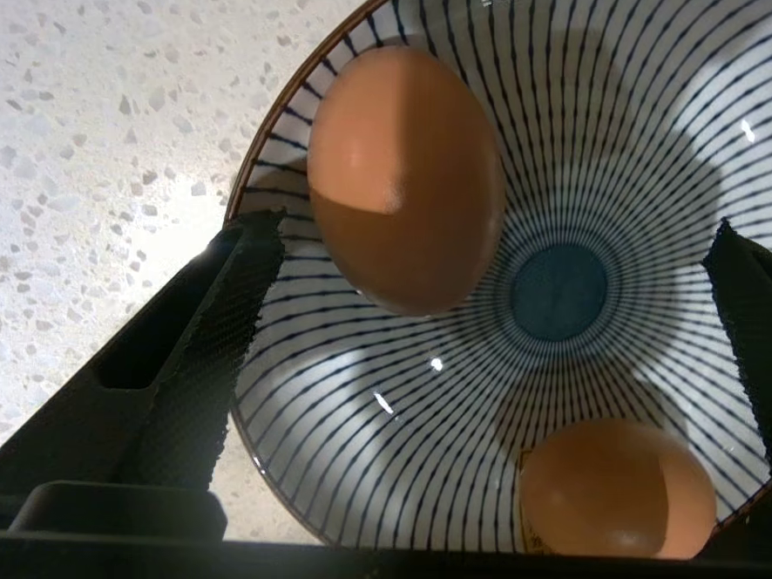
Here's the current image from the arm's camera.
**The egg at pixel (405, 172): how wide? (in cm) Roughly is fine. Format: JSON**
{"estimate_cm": 4}

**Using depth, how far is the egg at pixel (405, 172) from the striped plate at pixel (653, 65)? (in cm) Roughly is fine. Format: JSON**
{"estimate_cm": 8}

